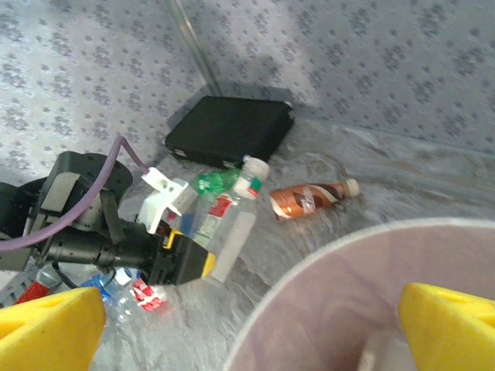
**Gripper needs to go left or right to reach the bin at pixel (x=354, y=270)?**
Right

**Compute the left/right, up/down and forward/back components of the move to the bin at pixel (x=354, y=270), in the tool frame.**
8.1 cm right; 8.6 cm down; 11.2 cm forward

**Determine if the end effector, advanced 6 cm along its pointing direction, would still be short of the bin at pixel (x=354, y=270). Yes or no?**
Yes

